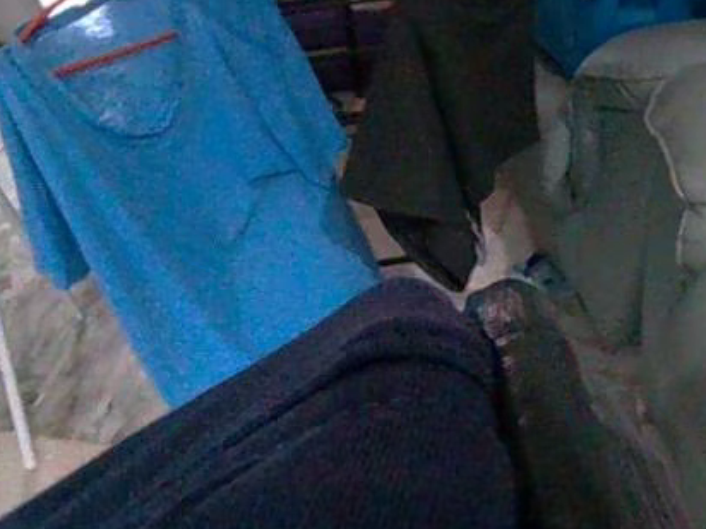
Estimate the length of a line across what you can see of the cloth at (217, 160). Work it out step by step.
Actual size: about 46.1 cm
Edge pixels: (34, 252), (328, 105)
Size in pixels = sqrt((328 - 34)^2 + (252 - 105)^2) = 329 px
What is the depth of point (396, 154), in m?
0.799
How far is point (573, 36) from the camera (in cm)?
106.0
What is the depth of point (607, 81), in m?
0.928
